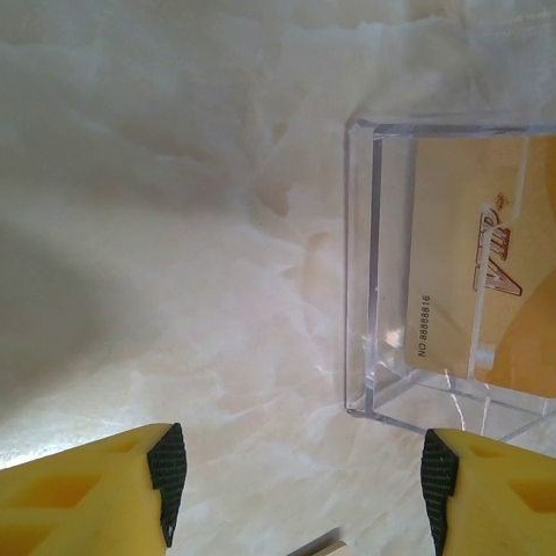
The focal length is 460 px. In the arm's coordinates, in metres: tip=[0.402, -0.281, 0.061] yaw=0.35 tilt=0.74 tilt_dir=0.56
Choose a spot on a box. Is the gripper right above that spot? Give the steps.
Box: at (377, 265)
Where the gripper would land: (197, 369)
Gap right in the picture ≈ 0.070 m
Gap up in the picture ≈ 0.017 m
Picture right, in the arm's axes = (cos(yaw), sin(yaw)) = (cos(0.35), sin(0.35)) = (0.939, 0.343)
Picture up, in the arm's axes = (-sin(yaw), cos(yaw)) = (-0.343, 0.939)
Move = gap right × picture right + gap up × picture up = 0.070 × (0.939, 0.343) + 0.017 × (-0.343, 0.939) = (0.060, 0.040) m
Target = tip + move = (0.402, -0.281) + (0.060, 0.040) = (0.462, -0.241) m
Distance to move = √(0.060² + 0.040²) = 0.072 m
Lined up (within 0.02 m)? 0.072 ≥ 0.02, so no
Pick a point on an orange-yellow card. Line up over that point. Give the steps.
Orange-yellow card: at (511, 262)
Where the gripper would land: (197, 369)
Gap right in the picture ≈ 0.091 m
Gap up in the picture ≈ 0.023 m
Picture right, in the arm's axes = (cos(yaw), sin(yaw)) = (cos(0.35), sin(0.35)) = (0.939, 0.343)
Picture up, in the arm's axes = (-sin(yaw), cos(yaw)) = (-0.343, 0.939)
Move = gap right × picture right + gap up × picture up = 0.091 × (0.939, 0.343) + 0.023 × (-0.343, 0.939) = (0.078, 0.053) m
Target = tip + move = (0.402, -0.281) + (0.078, 0.053) = (0.480, -0.228) m
Distance to move = √(0.078² + 0.053²) = 0.094 m
Already lined up (within 0.02 m)? 0.094 ≥ 0.02, so no
